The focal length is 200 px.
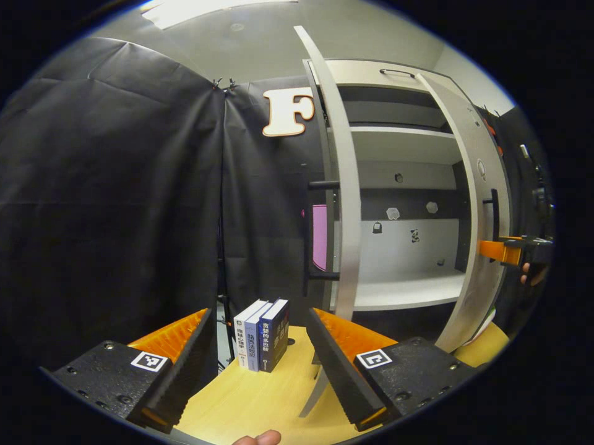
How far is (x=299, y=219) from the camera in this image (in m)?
0.749

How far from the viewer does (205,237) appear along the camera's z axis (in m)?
0.650

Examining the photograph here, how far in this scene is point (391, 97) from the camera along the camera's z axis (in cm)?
41.5

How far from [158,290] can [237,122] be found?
838 mm

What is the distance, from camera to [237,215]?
727 mm

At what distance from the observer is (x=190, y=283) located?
23.94 inches

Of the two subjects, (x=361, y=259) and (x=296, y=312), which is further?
(x=296, y=312)

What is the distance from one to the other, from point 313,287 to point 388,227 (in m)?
0.388

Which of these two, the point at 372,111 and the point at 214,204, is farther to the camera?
the point at 214,204

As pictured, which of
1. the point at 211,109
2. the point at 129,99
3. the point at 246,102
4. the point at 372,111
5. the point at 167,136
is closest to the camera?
the point at 129,99

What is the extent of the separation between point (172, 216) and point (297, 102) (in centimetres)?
72.1

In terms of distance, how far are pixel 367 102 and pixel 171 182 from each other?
67.1 centimetres

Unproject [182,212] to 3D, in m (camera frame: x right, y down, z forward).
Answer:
(-0.376, -0.038, 0.574)

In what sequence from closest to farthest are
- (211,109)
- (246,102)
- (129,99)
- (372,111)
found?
(129,99)
(372,111)
(211,109)
(246,102)

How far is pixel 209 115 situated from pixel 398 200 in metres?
0.813

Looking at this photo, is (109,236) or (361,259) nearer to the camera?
(109,236)

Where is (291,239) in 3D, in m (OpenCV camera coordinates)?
(-0.019, 0.074, 0.755)

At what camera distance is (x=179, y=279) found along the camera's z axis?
560 millimetres

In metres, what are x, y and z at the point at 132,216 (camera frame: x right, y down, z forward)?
(-0.424, -0.022, 0.386)

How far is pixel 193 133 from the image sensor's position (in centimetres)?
57.7

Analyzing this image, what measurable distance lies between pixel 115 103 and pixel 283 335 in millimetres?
901

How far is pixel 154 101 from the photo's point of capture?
37.3 centimetres

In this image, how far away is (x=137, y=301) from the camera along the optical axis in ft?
1.247
